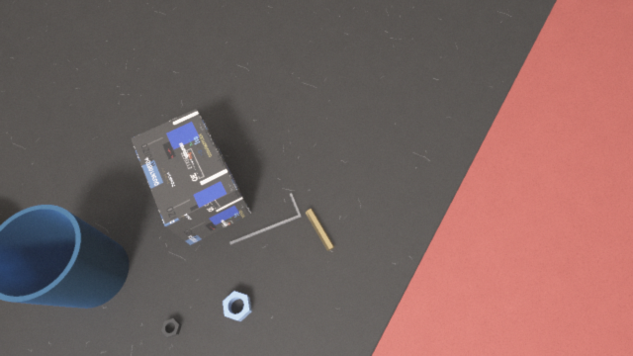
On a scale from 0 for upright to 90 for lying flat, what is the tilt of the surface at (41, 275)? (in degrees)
roughly 3°
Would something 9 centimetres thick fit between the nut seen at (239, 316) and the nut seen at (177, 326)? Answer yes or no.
no
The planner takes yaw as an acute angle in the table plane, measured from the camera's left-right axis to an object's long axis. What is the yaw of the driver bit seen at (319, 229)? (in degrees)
roughly 61°
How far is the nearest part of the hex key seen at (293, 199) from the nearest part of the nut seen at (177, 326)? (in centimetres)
roughly 9 centimetres
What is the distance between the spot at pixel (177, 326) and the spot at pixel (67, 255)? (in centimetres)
roughly 15 centimetres
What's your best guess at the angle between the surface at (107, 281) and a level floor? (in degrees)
roughly 87°
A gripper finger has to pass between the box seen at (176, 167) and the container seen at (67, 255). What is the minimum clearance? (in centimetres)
roughly 6 centimetres
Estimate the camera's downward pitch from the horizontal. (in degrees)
roughly 65°
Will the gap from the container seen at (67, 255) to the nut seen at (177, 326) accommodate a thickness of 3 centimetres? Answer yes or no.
yes
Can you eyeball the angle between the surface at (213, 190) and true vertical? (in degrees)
roughly 90°
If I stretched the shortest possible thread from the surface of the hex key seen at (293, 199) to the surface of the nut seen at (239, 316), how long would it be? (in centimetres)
roughly 5 centimetres
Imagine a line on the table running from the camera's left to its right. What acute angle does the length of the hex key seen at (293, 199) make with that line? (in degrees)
roughly 22°
